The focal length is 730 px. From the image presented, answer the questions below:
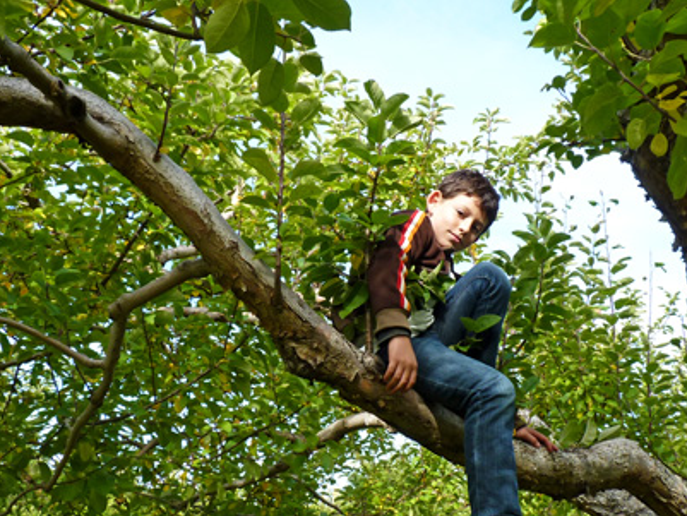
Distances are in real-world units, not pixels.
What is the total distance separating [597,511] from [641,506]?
12.0 inches

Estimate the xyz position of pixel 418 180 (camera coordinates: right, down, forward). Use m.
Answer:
(0.71, -0.72, 6.89)

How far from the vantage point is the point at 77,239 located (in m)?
5.16

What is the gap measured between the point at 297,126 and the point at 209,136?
1727 mm

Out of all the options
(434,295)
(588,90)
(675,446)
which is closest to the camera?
(434,295)

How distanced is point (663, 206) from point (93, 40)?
3352 mm

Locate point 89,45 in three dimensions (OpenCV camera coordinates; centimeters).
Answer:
(-136, -114, 406)

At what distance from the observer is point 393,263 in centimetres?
247

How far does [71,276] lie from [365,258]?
1738 mm

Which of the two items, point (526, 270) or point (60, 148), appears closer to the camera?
point (526, 270)

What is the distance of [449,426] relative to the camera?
8.57 feet

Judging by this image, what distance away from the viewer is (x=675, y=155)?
5.85 ft

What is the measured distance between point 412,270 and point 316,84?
3215mm

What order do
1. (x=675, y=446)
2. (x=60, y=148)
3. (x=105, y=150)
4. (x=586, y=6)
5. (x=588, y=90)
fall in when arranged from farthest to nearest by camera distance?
1. (x=675, y=446)
2. (x=60, y=148)
3. (x=588, y=90)
4. (x=105, y=150)
5. (x=586, y=6)

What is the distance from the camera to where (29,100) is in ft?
7.29

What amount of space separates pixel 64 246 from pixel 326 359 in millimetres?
3176

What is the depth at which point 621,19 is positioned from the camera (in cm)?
168

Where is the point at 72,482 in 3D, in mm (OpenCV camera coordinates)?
(-1239, 1031, 3373)

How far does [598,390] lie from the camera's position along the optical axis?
17.9 ft

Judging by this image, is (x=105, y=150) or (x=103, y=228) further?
(x=103, y=228)

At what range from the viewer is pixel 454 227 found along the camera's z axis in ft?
10.1

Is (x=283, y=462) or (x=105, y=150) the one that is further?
(x=283, y=462)

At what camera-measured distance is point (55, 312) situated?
372cm
